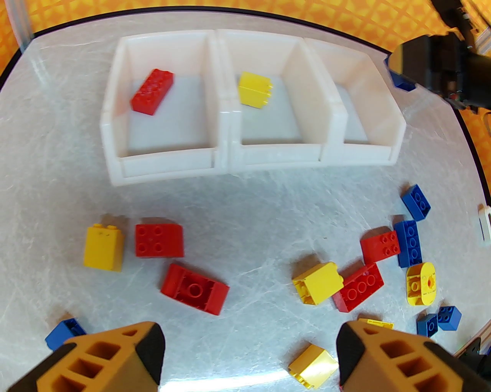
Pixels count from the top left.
> Put a dot at the midpoint of the yellow brick at (x=254, y=91) and the long red brick at (x=151, y=91): is the long red brick at (x=151, y=91) to the dot's right or left?
left
> If the long red brick at (x=151, y=91) were removed, would the number of items to the left of the gripper, from the camera's view, go down?
yes
